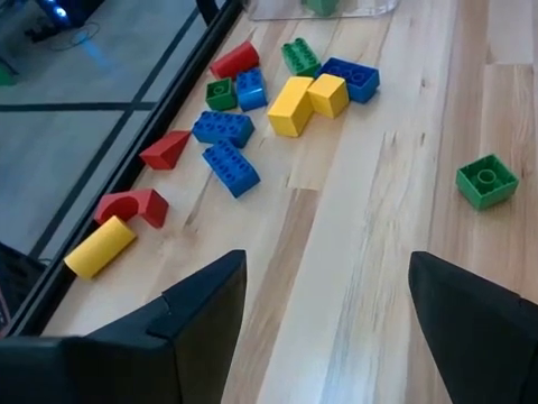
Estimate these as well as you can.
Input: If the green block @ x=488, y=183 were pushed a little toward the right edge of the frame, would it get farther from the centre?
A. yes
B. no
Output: A
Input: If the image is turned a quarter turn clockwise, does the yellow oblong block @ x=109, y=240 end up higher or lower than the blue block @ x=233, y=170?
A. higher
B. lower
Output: A
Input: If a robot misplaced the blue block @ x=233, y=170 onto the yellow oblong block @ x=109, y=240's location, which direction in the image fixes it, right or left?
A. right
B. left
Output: A
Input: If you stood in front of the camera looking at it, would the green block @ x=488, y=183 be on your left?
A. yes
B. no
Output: A
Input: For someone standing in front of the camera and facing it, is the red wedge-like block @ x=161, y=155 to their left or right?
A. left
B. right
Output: B
